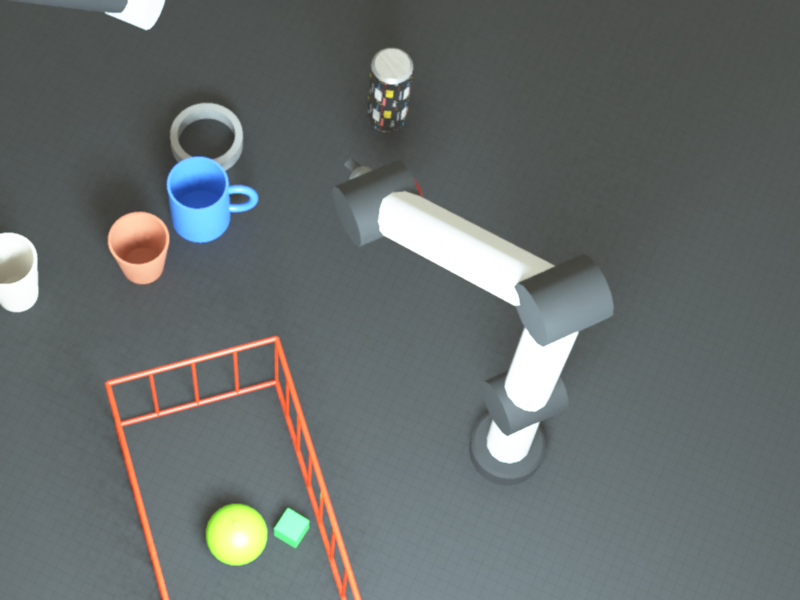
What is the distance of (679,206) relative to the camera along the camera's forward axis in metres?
2.401

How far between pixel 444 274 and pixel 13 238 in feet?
1.795

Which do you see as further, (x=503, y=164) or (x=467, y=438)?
(x=503, y=164)

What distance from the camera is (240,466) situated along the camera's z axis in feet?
7.279

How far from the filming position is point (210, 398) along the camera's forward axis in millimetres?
2245

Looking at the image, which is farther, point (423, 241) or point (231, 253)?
point (231, 253)

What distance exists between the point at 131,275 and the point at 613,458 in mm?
647

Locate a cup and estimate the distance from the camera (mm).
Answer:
[139, 246], 2322 mm

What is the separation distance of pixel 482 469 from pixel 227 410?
0.325 metres

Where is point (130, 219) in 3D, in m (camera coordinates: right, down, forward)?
(-0.338, -0.101, 2.268)

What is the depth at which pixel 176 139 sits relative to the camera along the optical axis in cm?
236.9

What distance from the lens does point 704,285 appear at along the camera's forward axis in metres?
2.356

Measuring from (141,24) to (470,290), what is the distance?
545 millimetres

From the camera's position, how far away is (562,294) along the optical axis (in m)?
1.772

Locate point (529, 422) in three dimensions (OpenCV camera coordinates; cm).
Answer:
(14.7, 13.9, 204.8)

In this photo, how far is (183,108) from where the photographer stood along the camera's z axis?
7.925 ft

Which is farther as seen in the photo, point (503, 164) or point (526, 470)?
point (503, 164)

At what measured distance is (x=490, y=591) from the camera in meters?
2.174
